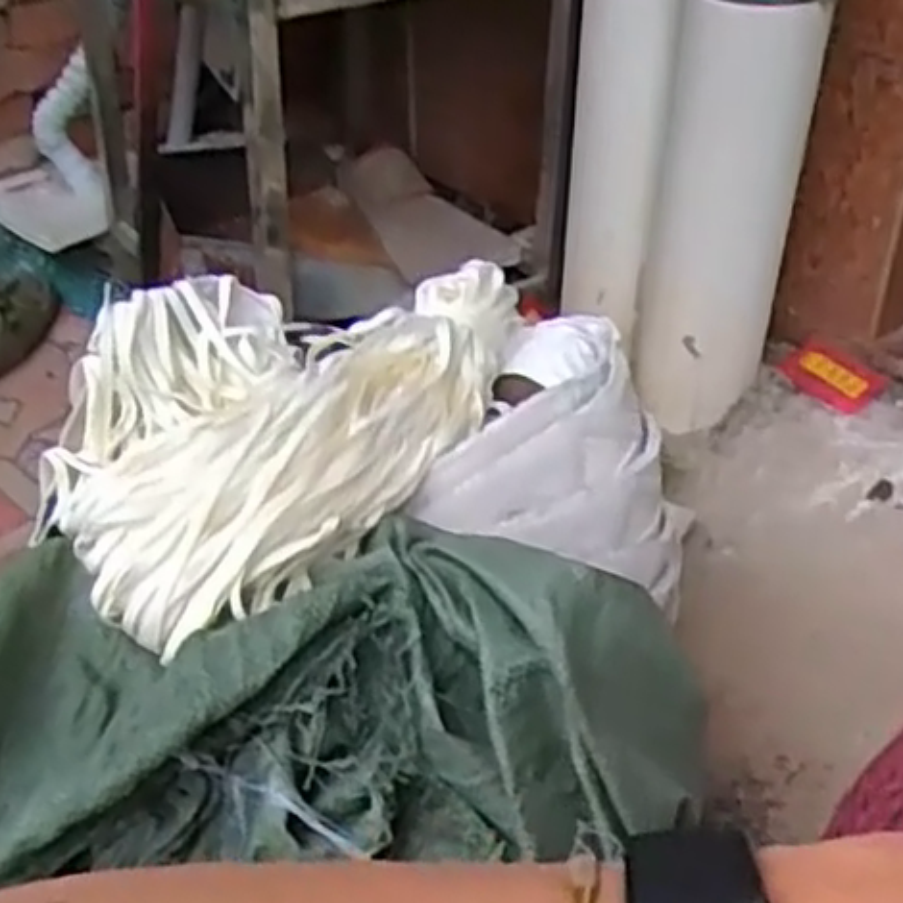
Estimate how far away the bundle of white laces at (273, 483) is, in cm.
79.8
